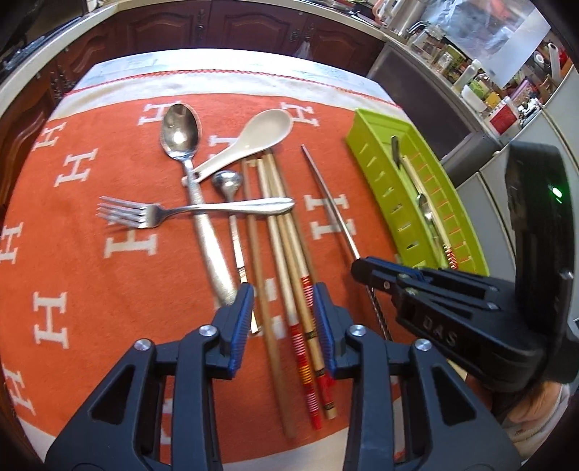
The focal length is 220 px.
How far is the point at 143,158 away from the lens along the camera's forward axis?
0.175m

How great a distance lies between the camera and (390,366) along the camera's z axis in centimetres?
6.1

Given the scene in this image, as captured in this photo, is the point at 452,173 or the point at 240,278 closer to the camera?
the point at 240,278

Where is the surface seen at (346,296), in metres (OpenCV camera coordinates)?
(0.052, 0.058, 0.174)

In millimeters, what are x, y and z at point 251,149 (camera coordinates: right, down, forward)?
(-31, -76, 205)

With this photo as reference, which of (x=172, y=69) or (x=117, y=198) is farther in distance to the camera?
(x=172, y=69)

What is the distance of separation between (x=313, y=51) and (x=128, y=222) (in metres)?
0.974

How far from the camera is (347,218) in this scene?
0.210 meters

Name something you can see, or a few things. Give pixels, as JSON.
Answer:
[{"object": "orange cloth", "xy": [91, 275]}]

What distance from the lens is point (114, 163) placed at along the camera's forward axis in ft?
0.536

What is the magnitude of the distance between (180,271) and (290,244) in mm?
87

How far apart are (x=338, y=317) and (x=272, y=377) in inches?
3.49

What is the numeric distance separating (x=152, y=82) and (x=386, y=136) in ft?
1.150

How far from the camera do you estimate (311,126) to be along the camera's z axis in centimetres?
25.9

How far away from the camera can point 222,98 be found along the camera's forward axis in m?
0.240

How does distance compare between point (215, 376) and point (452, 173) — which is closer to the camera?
point (215, 376)

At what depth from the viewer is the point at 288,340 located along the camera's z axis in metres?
0.147

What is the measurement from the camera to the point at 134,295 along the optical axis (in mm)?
128
